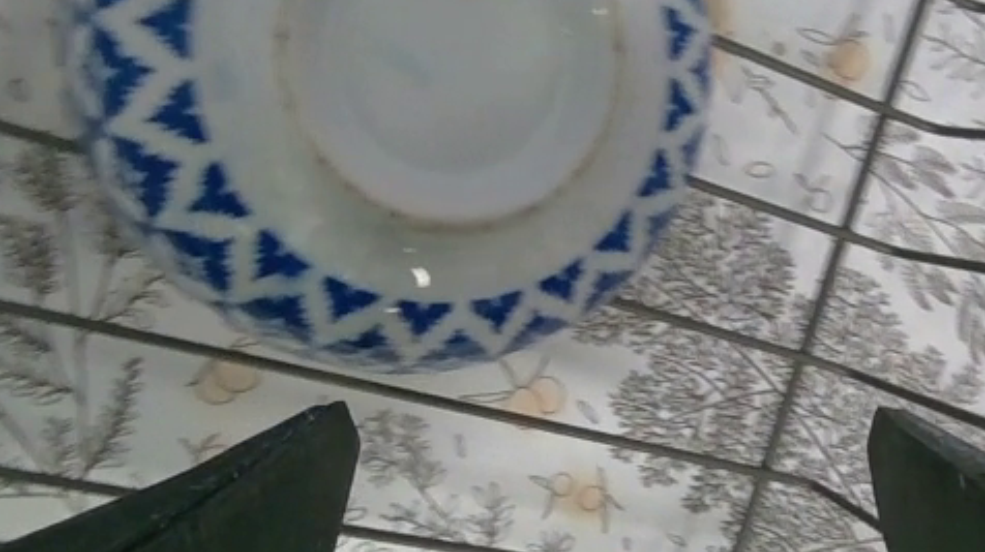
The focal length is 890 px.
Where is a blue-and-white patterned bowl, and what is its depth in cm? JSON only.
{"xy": [390, 54], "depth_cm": 11.7}
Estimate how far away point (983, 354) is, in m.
0.260
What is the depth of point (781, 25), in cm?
22.0
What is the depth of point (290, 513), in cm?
12.2
